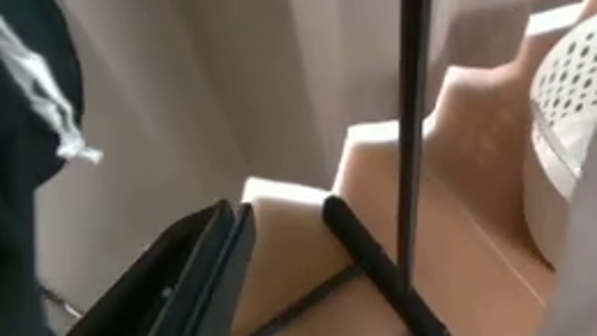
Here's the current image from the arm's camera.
**How far away does the surface at (473, 217) sit from the point where this was shot? Reply in plain English.**
Close to 125.1cm.

**How far off is the surface at (303, 245) from whoever took this picture? Reply in plain English.**
The surface at (303, 245) sits about 124.8cm away.

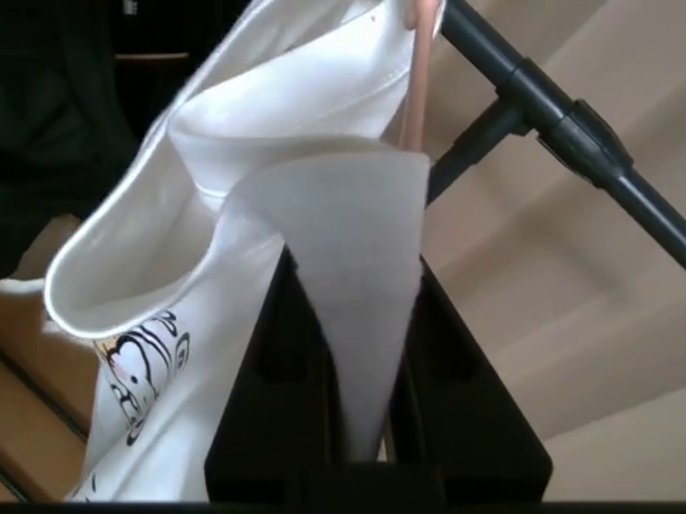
**How far away does the surface at (106, 172) sit from the point where this was shot? Reply in plain English.**
Close to 51.3cm.

**How far off is the surface at (57, 490) from whoever took this picture? Reply in plain English.**
The surface at (57, 490) sits about 97.2cm away.

